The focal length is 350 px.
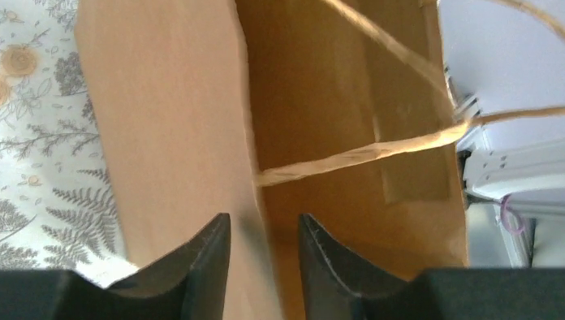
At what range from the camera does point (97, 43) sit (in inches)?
11.31

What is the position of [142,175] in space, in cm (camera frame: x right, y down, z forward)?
(-10.5, 1.2, 25.6)

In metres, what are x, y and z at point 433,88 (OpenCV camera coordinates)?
(0.081, -0.038, 0.191)

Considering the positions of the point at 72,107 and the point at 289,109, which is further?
the point at 72,107

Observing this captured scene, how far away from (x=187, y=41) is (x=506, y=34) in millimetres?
773

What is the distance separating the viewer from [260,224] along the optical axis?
13.0cm

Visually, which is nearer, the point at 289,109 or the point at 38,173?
the point at 289,109

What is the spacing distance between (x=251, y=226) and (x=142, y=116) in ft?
0.435

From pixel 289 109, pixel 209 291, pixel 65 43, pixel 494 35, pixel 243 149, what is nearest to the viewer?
pixel 209 291

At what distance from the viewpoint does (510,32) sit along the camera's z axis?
2.326 feet

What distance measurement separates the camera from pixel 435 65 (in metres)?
0.190

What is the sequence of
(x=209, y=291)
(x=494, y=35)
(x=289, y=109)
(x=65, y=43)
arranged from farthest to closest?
1. (x=494, y=35)
2. (x=65, y=43)
3. (x=289, y=109)
4. (x=209, y=291)

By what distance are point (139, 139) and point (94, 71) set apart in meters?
0.125

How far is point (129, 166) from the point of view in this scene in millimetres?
284

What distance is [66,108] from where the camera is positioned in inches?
13.80

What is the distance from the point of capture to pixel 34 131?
33.4cm

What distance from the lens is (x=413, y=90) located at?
0.199 meters

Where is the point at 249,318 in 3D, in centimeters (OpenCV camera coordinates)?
(-1.5, 7.1, 15.3)

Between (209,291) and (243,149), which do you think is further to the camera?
(243,149)

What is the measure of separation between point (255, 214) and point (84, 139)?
0.998 feet

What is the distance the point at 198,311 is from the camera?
0.286 ft

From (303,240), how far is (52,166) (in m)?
0.318

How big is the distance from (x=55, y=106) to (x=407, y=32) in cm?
33.5
